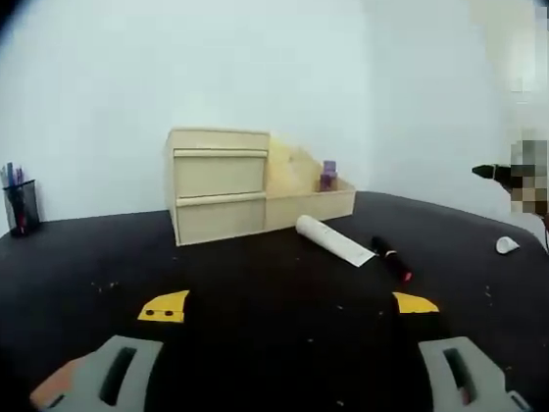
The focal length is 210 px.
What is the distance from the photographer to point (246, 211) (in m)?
0.289

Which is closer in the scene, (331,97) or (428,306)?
(428,306)

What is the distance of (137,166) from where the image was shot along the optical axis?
0.359 meters

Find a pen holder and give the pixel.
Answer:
(22, 206)

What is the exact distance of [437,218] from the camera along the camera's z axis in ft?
1.274

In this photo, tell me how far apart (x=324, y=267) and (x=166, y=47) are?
520mm

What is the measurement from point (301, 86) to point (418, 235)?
487 millimetres

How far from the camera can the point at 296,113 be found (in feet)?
1.760

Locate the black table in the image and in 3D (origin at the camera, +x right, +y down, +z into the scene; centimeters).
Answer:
[262, 360], at (-0.8, 9.1, 9.7)

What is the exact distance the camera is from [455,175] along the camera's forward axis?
0.479 metres

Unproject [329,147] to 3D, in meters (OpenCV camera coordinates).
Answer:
(0.177, -0.187, 0.632)

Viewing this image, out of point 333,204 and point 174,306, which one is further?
point 333,204

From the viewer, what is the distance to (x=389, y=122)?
0.658 meters

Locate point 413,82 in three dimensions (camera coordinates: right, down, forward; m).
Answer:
(0.500, -0.450, 0.531)

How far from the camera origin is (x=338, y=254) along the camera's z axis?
0.231 meters

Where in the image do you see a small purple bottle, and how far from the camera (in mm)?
[327,175], 406 mm

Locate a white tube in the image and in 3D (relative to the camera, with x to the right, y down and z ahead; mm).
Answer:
[332,239], at (72, 42, 248)

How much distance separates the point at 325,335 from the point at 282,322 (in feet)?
0.107

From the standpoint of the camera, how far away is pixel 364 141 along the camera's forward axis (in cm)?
71.8

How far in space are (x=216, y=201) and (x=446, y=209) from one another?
656 mm

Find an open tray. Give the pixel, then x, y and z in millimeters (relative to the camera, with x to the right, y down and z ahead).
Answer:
(311, 203), at (63, -4, 351)
